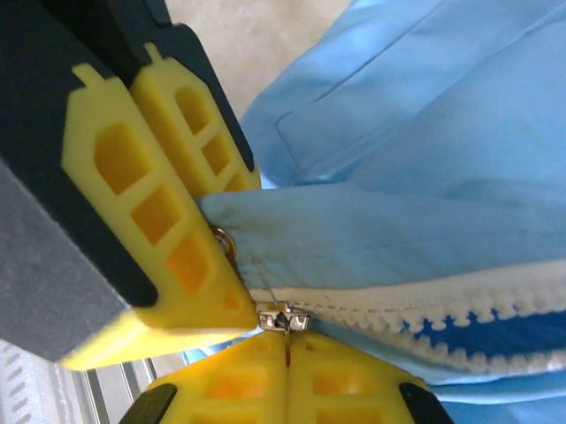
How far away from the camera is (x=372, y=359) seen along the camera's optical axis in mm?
72

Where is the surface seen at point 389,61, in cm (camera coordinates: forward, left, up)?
(16.9, -5.2, 7.5)

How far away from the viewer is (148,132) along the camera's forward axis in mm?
68

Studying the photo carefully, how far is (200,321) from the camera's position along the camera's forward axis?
0.068 m

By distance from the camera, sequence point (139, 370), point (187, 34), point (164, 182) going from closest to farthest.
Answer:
point (164, 182), point (187, 34), point (139, 370)

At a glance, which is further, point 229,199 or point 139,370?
point 139,370

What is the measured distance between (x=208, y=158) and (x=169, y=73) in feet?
0.072

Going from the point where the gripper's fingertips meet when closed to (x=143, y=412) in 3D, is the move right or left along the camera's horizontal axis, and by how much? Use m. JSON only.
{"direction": "left", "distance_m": 0.023}

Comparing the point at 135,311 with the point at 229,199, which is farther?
the point at 229,199

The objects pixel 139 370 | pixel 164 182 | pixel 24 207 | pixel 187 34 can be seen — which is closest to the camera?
pixel 24 207

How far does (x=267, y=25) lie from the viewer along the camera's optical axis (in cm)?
23.2

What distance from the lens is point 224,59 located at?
9.46 inches

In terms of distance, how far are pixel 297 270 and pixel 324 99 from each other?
4.67 inches

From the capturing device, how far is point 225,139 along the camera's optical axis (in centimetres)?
9.5

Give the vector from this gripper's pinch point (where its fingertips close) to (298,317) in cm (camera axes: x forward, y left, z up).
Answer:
(-0.7, -0.3, 1.0)

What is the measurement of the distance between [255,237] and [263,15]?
208mm

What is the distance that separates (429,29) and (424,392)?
0.542 ft

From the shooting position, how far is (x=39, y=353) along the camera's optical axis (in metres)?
0.066

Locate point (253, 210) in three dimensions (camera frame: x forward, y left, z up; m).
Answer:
(0.081, 0.007, 0.001)

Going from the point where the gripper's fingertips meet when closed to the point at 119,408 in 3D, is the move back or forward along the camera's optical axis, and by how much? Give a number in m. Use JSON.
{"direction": "forward", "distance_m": 0.114}

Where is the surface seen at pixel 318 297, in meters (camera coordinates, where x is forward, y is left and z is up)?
(0.081, -0.008, -0.019)

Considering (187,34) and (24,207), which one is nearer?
(24,207)

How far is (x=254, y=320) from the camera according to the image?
0.281 ft

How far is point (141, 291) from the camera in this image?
0.185ft

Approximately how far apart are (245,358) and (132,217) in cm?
3.7

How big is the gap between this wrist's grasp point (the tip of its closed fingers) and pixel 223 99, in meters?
0.071

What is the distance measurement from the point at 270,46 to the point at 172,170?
0.186 m
